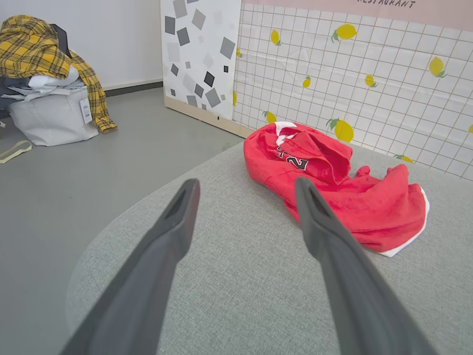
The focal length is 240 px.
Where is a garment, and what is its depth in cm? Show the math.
Location: (379, 207)
Opposite edges: (244, 150), (425, 222)
Span in pixels = √((425 − 244)² + (222 − 150)²) = 195 px
Physical span ≈ 24.0 cm
Depth = focal length × physical span ÷ span in pixels = 240 × 24.0 ÷ 195 = 29.5 cm
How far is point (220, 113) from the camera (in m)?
1.32
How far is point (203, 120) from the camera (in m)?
1.42
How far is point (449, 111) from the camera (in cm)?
75.6
